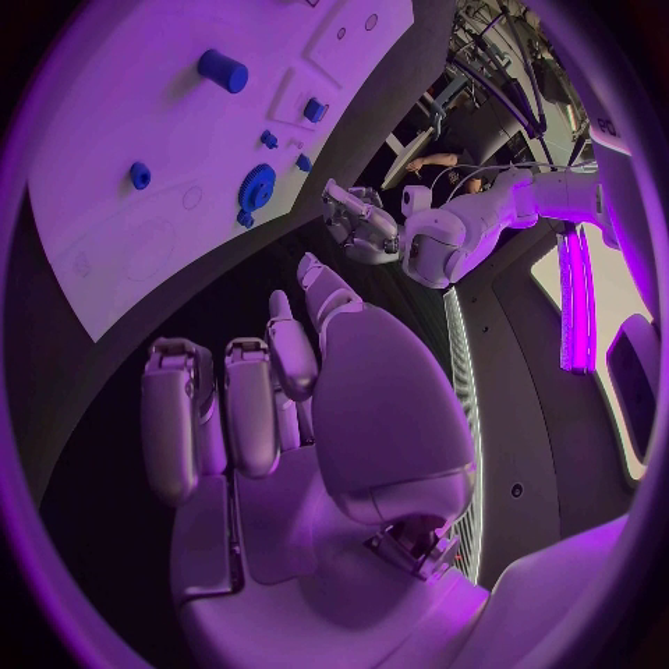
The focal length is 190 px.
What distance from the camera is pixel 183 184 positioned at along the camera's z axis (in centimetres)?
12.1

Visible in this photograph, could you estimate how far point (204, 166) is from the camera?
12.8cm

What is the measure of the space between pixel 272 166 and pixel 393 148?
1612mm

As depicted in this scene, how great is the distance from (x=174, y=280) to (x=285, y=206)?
24.0 centimetres

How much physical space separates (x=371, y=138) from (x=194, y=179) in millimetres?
501

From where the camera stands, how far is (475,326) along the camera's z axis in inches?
72.67

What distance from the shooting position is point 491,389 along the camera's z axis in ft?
4.19

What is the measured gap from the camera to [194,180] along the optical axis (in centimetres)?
12.9

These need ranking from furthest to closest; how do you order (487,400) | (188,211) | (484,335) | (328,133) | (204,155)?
(484,335)
(487,400)
(328,133)
(188,211)
(204,155)

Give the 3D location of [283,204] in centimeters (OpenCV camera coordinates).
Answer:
(-9.1, -20.6, 33.2)

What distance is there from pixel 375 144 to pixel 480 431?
5.603 feet

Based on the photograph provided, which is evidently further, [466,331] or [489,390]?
[466,331]

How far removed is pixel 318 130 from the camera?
0.751ft

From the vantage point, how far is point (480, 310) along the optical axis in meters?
1.92

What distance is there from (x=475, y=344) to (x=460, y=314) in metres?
0.62

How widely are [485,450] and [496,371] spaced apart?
0.64 metres

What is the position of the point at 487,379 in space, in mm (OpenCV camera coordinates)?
(1475, 343, 1369)

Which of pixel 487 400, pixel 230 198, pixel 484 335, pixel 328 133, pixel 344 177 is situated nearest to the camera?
pixel 230 198

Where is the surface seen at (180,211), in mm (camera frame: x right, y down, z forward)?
(-151, -100, 138)

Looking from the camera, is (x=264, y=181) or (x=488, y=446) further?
(x=488, y=446)

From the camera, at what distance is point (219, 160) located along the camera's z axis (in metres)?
0.14

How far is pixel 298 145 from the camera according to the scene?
0.21 metres

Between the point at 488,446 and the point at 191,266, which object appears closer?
the point at 191,266
